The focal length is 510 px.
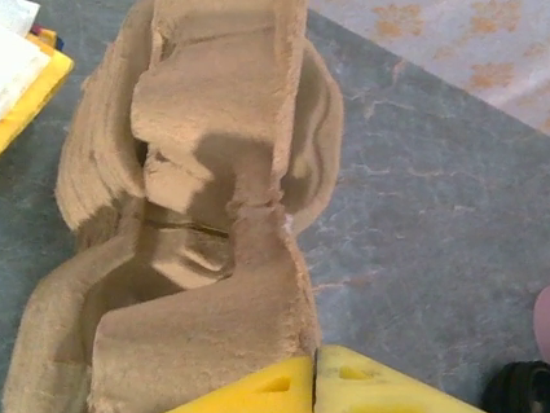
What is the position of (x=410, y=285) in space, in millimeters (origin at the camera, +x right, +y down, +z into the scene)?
(123, 71, 456)

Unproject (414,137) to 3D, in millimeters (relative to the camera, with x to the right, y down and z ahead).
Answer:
(143, -70, 510)

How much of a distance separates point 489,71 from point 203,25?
1.517 feet

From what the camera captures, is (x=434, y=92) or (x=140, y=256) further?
(x=434, y=92)

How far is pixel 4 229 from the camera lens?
30.7cm

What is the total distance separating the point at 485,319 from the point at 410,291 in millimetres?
103

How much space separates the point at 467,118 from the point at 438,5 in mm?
153

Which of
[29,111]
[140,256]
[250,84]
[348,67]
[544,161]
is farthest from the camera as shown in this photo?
[544,161]

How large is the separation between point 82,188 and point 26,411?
10.2 centimetres

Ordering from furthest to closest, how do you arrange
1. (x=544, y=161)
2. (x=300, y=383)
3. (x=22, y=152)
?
(x=544, y=161)
(x=22, y=152)
(x=300, y=383)

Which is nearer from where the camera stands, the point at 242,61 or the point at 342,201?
the point at 242,61

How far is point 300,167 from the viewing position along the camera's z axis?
0.229m

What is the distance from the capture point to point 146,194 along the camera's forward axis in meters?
0.193

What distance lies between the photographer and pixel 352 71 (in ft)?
1.601

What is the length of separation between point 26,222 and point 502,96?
517 mm

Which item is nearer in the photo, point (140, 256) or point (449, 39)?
point (140, 256)

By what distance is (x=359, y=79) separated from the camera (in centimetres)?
49.0

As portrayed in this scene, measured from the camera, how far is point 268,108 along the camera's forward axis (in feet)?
0.494

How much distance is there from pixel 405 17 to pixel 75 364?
0.432 metres

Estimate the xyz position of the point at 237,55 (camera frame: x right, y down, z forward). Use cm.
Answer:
(-1.2, -4.9, 16.3)

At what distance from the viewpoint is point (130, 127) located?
19.4 cm

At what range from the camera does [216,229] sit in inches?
7.73

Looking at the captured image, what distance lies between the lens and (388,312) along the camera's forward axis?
0.436 m
